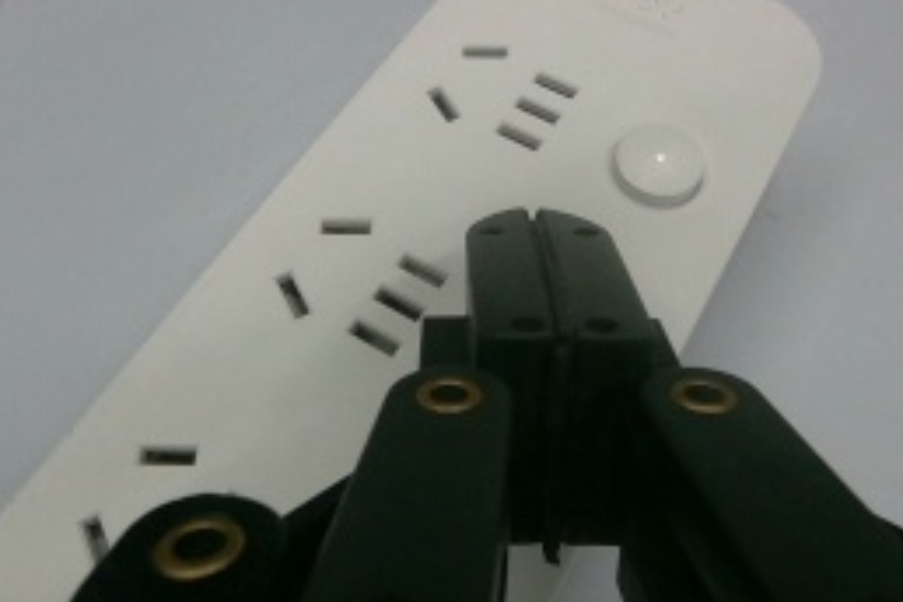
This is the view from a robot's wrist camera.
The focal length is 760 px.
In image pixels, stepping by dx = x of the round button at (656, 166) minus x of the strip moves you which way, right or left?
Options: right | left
right
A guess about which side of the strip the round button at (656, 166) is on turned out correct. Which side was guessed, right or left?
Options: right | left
right
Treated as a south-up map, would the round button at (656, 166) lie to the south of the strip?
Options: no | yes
yes
